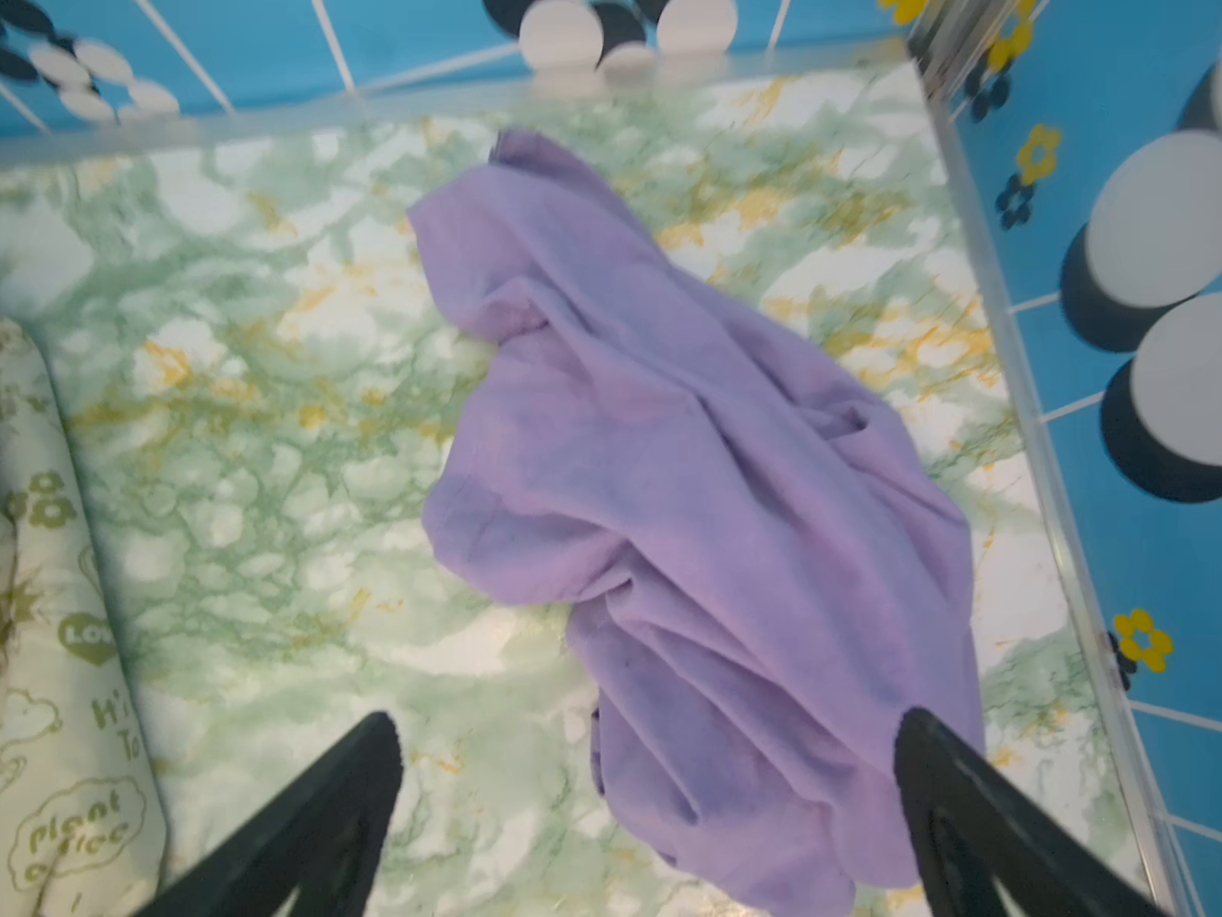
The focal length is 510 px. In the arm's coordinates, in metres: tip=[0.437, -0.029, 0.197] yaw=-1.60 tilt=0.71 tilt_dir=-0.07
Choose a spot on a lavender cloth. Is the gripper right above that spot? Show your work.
Lavender cloth: pixel (683, 482)
Spot straight below the gripper: (625, 643)
Offset right in the picture ≈ 0.023 m
Offset up in the picture ≈ 0.064 m
Picture right, in the arm's axes = (cos(yaw), sin(yaw)) = (cos(-1.60), sin(-1.60)) = (-0.029, -1.000)
Picture up, in the arm's axes = (-sin(yaw), cos(yaw)) = (1.000, -0.029)
Move = offset right × picture right + offset up × picture up = 0.023 × (-0.029, -1.000) + 0.064 × (1.000, -0.029) = (0.063, -0.025) m
Target = tip + move = (0.437, -0.029) + (0.063, -0.025) = (0.500, -0.054) m
Distance to move = √(0.063² + (-0.025)²) = 0.068 m
Lined up (within 0.02 m)? 0.068 ≥ 0.02, so no
